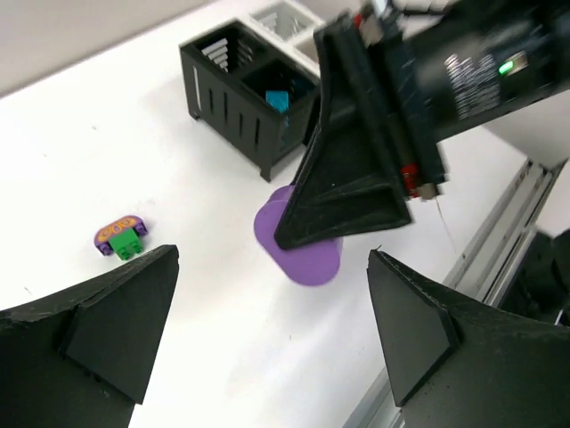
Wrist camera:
If this photo were flipped vertically, would the green lego at [126, 244] appear on the right or left side of the gripper?
1) left
2) right
Answer: 1)
For a grab at the centre of this view, which way should the robot correct to get the green lego at [126, 244], right or left?
1) right
2) left
Answer: 2)
